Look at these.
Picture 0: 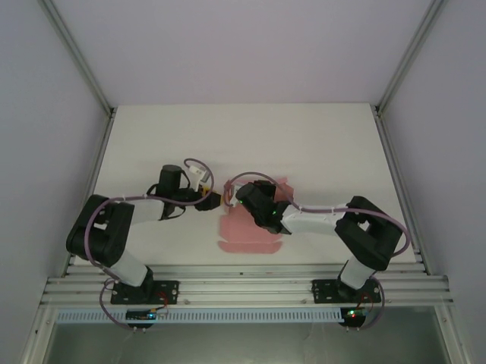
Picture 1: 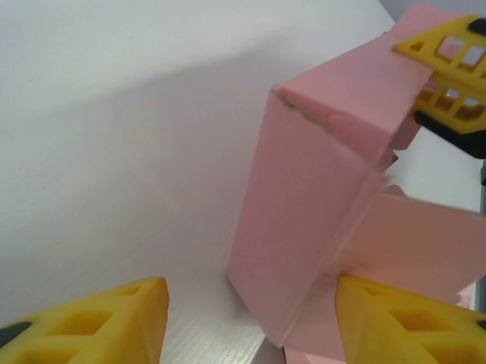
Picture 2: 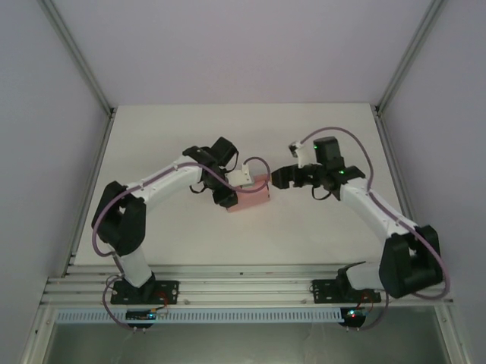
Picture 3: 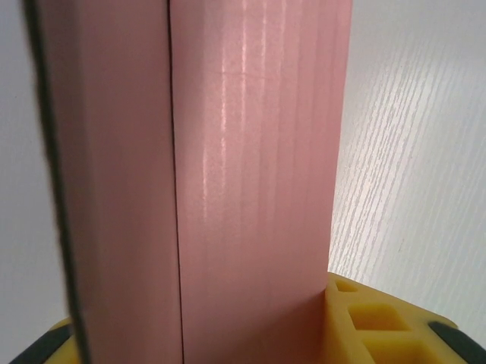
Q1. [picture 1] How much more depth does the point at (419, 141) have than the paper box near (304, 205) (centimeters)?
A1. Approx. 29.6 centimetres.

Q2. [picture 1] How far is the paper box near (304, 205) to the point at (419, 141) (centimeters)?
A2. Approx. 37.0 centimetres.

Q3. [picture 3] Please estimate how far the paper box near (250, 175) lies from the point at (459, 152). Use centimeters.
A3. Approx. 17.0 centimetres.

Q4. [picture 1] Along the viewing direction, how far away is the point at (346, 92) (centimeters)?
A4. Approx. 8.5 centimetres.

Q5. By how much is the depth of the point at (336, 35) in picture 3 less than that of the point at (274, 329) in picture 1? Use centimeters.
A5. 5.8 centimetres.

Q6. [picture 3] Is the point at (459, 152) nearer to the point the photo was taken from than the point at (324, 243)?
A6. Nope.

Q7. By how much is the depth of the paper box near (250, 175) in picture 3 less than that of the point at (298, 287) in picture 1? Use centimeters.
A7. 3.4 centimetres.

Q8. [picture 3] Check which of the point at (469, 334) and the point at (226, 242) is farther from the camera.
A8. The point at (469, 334).

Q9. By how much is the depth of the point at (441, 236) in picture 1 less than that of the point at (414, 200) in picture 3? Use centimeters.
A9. 10.6 centimetres.

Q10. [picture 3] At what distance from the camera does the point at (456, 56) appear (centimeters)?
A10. Approx. 17.0 centimetres.

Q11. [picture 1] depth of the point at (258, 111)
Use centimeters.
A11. Approx. 22.0 centimetres.

